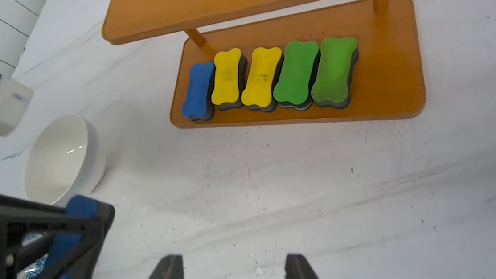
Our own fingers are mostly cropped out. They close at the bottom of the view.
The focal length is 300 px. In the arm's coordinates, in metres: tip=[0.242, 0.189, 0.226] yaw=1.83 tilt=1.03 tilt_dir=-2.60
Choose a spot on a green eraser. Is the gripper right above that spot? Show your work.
Green eraser: pixel (331, 88)
Spot straight below the gripper: (336, 277)
Offset right in the image ≈ 0.024 m
Offset up in the image ≈ 0.156 m
Image right, in the arm's axes = (cos(yaw), sin(yaw)) = (cos(1.83), sin(1.83)) = (-0.256, 0.967)
Image up, in the arm's axes = (-sin(yaw), cos(yaw)) = (-0.967, -0.256)
Move = offset right × image right + offset up × image up = 0.024 × (-0.256, 0.967) + 0.156 × (-0.967, -0.256) = (-0.157, -0.017) m
Target = tip + move = (0.242, 0.189) + (-0.157, -0.017) = (0.085, 0.172) m
Length of the move = √((-0.157)² + (-0.017)²) = 0.158 m
Lined up (within 0.02 m)? 0.158 ≥ 0.02, so no
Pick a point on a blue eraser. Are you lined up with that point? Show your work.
Blue eraser: pixel (197, 108)
Spot straight below the gripper: (336, 277)
Offset right in the image ≈ -0.136 m
Offset up in the image ≈ 0.170 m
Image right, in the arm's axes = (cos(yaw), sin(yaw)) = (cos(1.83), sin(1.83)) = (-0.256, 0.967)
Image up, in the arm's axes = (-sin(yaw), cos(yaw)) = (-0.967, -0.256)
Move = offset right × image right + offset up × image up = -0.136 × (-0.256, 0.967) + 0.170 × (-0.967, -0.256) = (-0.130, -0.175) m
Target = tip + move = (0.242, 0.189) + (-0.130, -0.175) = (0.112, 0.014) m
Length of the move = √((-0.130)² + (-0.175)²) = 0.218 m
Lined up (within 0.02 m)? 0.218 ≥ 0.02, so no
